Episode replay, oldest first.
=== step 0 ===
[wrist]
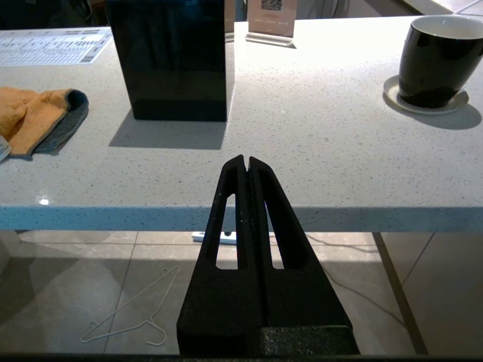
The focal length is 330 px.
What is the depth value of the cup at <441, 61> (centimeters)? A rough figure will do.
about 43 centimetres
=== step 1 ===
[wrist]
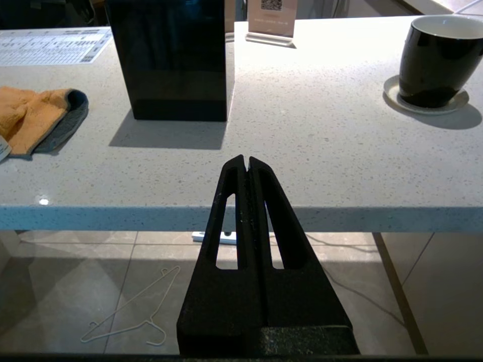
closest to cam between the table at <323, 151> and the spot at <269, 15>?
the table at <323, 151>
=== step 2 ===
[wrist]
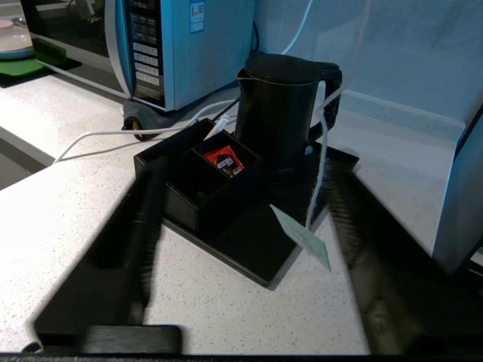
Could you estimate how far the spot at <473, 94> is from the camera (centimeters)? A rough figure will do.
about 73 centimetres
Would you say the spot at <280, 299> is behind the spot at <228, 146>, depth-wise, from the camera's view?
nope
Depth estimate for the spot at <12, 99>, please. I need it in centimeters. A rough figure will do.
about 75 centimetres
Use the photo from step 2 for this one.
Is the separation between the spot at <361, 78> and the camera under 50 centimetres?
nope
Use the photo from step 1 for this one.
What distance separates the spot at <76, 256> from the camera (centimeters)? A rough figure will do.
about 137 centimetres
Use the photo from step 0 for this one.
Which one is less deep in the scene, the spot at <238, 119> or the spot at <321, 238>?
the spot at <238, 119>
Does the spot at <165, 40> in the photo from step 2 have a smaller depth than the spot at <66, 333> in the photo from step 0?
yep
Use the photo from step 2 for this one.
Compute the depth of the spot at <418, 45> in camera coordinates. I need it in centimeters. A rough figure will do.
about 73 centimetres
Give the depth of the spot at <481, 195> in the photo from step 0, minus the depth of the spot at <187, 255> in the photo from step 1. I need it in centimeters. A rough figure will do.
-102 centimetres
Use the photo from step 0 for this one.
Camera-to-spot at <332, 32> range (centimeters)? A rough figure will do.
about 73 centimetres
